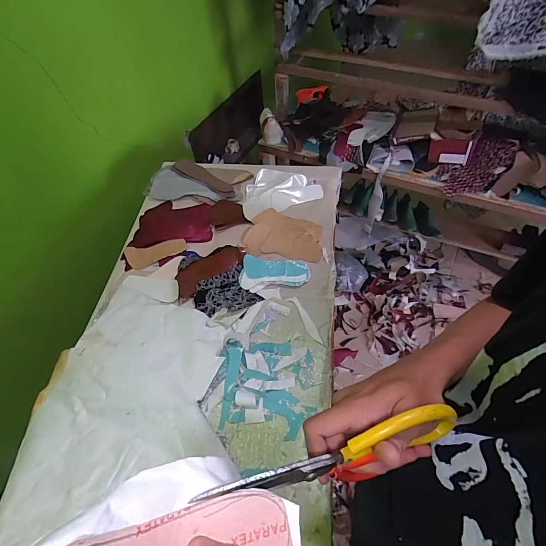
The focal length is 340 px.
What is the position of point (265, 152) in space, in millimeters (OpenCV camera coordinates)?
(-31, -517, 1468)

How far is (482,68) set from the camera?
1157mm

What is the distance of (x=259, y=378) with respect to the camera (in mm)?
744

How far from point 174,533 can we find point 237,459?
48.6 cm

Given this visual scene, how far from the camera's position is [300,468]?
0.815ft

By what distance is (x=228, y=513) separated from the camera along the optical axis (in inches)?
8.91

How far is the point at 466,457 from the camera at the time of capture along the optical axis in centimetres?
27.7

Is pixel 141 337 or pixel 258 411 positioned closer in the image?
pixel 258 411

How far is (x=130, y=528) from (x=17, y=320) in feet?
4.146

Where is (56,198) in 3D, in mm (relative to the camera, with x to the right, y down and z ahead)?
(-723, -247, 1140)

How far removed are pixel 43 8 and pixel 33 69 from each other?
1.631 ft

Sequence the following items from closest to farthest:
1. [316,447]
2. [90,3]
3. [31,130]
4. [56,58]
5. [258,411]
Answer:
[316,447] → [258,411] → [31,130] → [90,3] → [56,58]

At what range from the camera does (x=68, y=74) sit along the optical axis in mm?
1450

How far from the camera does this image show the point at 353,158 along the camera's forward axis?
4.302 ft

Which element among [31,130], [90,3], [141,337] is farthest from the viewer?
[90,3]

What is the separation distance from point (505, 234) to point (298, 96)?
3.650 ft

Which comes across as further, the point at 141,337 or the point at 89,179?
the point at 89,179

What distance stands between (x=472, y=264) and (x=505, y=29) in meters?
1.143

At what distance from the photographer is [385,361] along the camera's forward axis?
152.9 cm

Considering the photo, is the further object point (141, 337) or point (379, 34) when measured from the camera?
point (379, 34)

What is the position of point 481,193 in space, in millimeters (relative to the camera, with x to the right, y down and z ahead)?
(725, -277, 1186)

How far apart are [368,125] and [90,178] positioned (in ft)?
3.475

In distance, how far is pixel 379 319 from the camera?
64.26 inches
